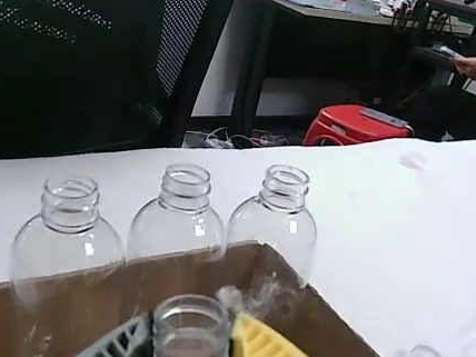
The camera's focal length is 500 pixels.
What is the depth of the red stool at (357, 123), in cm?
171.6
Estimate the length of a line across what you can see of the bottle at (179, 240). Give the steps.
Physical size ≈ 4.5 cm
Edge pixels: (128, 238), (224, 242)
Apparent size = √((224 − 128)² + (242 − 238)²) = 96 px
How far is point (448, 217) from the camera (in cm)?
47.4
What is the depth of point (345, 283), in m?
0.361
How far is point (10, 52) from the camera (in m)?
0.501
